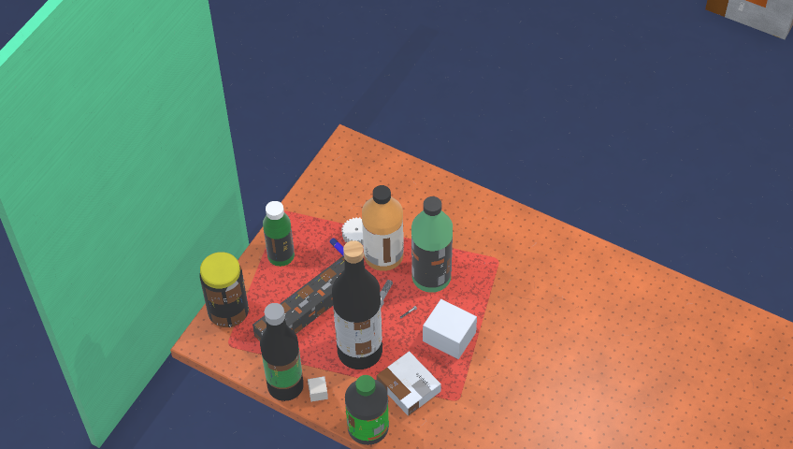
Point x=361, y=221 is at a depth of 2.58m.
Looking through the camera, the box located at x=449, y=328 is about 2.41m away.
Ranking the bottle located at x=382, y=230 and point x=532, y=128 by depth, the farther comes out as point x=532, y=128.
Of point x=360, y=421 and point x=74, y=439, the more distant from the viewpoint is point x=74, y=439.
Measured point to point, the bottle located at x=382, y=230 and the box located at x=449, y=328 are 0.20m apart.
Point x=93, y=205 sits 2.60m from the camera.
